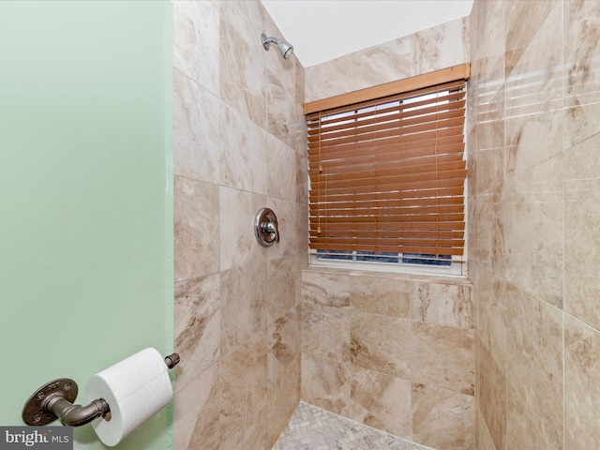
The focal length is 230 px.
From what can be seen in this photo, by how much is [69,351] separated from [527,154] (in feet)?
3.88

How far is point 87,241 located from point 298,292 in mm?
1170

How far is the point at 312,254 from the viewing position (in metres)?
1.68

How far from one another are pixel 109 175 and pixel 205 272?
0.40 m

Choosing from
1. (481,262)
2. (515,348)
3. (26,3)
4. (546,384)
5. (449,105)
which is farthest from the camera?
(449,105)

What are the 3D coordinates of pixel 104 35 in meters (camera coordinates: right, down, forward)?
(-0.45, -0.44, 0.54)

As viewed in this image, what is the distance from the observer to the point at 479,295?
1.07 m

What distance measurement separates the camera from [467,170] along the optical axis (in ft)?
4.13

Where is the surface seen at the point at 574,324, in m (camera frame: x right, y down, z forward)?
(0.52, 0.19, 0.45)

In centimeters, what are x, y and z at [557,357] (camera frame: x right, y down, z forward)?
(55, 28, 50)

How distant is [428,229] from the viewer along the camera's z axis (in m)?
1.32

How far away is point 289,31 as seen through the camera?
1.30 meters

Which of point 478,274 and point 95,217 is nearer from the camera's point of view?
point 95,217

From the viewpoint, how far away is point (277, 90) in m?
1.29

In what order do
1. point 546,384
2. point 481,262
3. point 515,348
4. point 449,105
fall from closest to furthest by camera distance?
1. point 546,384
2. point 515,348
3. point 481,262
4. point 449,105

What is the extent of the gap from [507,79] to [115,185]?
3.92 feet

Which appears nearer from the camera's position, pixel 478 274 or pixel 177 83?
pixel 177 83

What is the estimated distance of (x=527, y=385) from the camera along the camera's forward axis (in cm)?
63

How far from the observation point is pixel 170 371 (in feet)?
2.35

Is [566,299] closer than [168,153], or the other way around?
[566,299]

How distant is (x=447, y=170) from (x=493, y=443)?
3.93ft

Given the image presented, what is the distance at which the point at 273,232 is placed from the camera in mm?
1149

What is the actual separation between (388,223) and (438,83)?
2.65 ft
